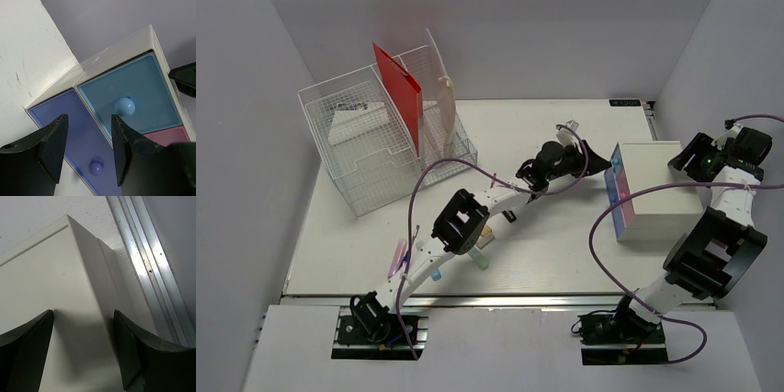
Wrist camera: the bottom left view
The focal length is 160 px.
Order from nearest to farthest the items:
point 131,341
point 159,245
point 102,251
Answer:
point 131,341 → point 102,251 → point 159,245

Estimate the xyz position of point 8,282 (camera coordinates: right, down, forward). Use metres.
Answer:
(-0.092, -0.012, 0.161)

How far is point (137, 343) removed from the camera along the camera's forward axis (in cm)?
7.8

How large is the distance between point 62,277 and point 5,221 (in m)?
0.314

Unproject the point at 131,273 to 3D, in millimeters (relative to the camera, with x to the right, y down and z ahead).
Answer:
(57, -35, 277)

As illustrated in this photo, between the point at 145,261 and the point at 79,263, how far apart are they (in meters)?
0.187

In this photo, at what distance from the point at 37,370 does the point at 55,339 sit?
0.047 meters

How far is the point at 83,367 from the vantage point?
0.462ft

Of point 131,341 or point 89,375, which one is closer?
point 131,341

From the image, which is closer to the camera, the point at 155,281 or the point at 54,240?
the point at 54,240

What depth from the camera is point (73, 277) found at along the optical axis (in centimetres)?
13.9

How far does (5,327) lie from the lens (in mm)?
167

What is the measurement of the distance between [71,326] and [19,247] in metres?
0.091

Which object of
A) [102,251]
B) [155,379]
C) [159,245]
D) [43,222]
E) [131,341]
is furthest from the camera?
[43,222]

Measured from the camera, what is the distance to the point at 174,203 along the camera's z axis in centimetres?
25.5

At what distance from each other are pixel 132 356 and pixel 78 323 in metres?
0.065

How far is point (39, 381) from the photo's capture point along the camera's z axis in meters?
0.106

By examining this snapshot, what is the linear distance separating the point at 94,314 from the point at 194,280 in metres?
0.198

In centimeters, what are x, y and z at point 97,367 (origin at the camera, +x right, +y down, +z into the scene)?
(-0.1, 6.3, 13.6)

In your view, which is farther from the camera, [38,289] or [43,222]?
[43,222]

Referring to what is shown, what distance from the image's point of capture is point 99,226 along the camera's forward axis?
0.951ft

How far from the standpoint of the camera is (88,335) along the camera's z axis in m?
0.138

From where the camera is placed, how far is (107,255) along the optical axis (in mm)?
231
